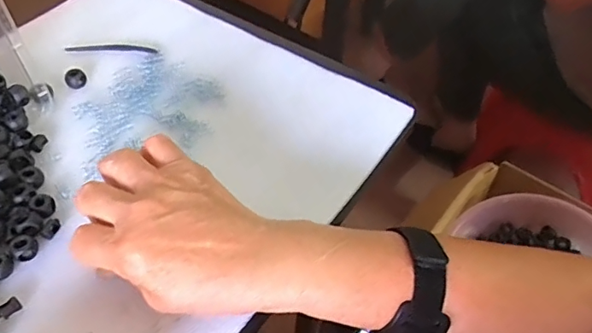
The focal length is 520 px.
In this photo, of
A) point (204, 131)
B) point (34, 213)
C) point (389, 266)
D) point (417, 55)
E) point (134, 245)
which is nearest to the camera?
point (134, 245)

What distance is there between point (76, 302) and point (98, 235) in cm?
6.9

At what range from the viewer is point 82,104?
441 millimetres

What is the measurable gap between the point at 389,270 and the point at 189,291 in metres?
0.116

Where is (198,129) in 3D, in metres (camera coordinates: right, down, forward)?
(-0.081, -0.031, 0.427)

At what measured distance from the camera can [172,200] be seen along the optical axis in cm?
29.0

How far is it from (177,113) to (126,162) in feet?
0.424

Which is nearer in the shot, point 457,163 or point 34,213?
point 34,213

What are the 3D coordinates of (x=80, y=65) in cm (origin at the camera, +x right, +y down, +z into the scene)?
(-19.7, -9.3, 47.2)

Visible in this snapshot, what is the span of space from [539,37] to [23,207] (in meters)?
0.870

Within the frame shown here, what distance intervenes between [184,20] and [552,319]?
41.6 centimetres

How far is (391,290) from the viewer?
0.992 ft

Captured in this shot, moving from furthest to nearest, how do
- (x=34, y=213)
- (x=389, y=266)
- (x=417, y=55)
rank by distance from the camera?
(x=417, y=55), (x=34, y=213), (x=389, y=266)

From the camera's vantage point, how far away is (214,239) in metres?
0.289

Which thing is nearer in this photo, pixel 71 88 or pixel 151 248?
pixel 151 248

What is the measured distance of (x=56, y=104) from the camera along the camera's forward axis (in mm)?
441

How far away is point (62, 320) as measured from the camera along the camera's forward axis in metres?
0.321

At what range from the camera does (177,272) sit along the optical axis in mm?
278

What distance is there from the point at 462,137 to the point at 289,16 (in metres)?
0.652

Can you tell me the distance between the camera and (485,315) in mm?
313

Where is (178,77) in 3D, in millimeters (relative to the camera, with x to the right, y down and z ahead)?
(-106, -81, 469)

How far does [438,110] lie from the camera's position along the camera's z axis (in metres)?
1.371

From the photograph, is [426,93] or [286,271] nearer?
[286,271]
